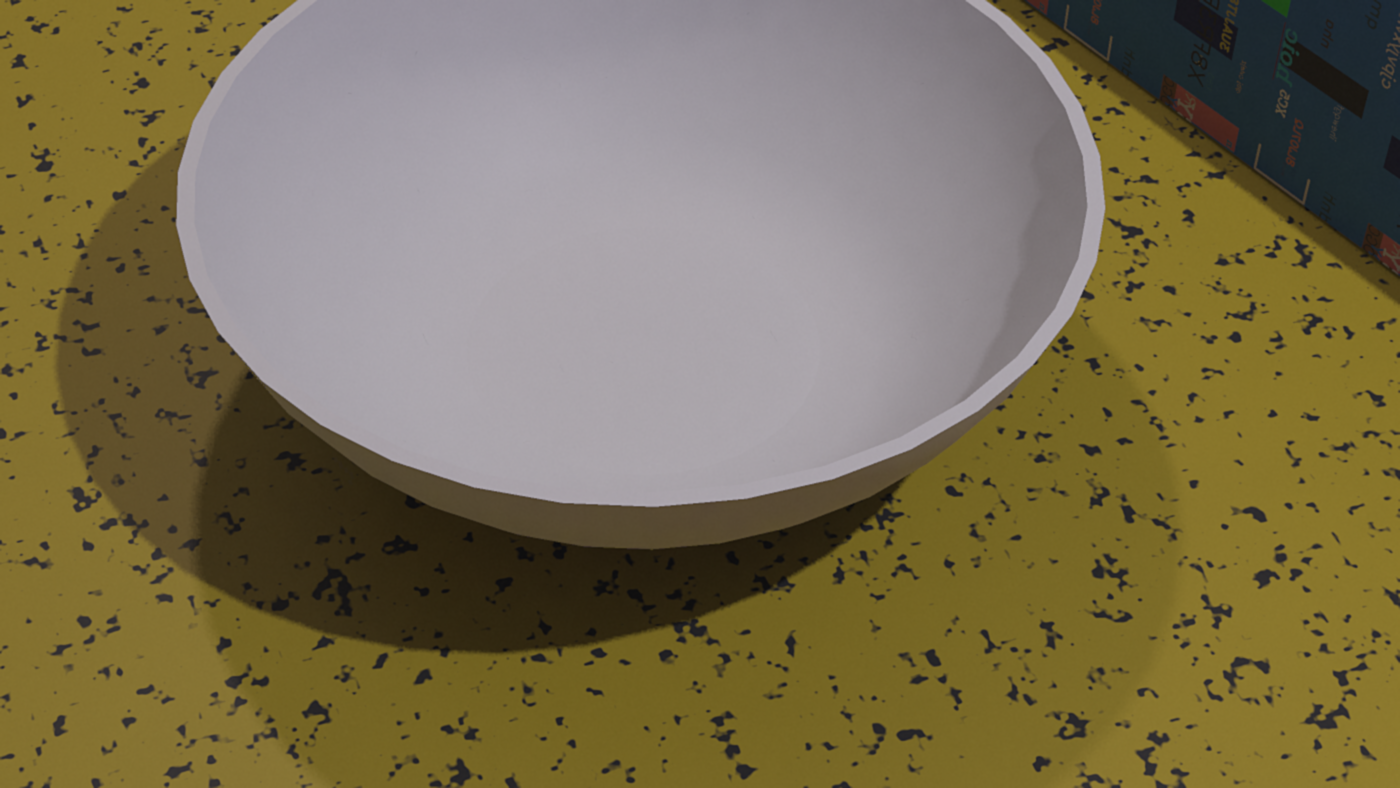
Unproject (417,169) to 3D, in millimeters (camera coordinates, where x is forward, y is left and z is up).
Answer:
(484, 55, 44)

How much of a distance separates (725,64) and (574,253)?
50mm

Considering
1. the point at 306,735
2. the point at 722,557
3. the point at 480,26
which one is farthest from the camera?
the point at 480,26

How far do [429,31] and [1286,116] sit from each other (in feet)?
0.561

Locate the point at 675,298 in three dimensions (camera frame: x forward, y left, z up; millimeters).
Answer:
(476, 5, 18)

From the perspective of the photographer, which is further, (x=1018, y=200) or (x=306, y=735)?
(x=1018, y=200)

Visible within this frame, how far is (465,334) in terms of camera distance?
469mm

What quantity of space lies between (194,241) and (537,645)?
9.0 cm

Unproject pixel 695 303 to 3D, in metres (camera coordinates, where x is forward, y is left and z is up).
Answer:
(0.475, 0.001, 0.017)

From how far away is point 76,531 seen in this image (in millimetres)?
439

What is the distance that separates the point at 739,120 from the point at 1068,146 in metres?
0.079

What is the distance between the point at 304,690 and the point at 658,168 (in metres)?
0.139

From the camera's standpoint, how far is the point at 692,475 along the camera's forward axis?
1.456 ft

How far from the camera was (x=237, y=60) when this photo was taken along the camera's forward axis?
455 millimetres

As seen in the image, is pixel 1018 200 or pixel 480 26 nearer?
pixel 1018 200

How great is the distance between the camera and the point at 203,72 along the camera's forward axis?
53.0cm

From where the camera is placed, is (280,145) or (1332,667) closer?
(1332,667)

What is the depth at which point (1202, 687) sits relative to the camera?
41.7cm

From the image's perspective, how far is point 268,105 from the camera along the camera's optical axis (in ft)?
1.508

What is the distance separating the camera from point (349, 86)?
47.6 cm

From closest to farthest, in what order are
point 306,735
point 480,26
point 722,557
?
point 306,735 < point 722,557 < point 480,26

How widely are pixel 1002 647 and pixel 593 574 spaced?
72 mm

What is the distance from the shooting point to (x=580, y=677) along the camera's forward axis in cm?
41.7
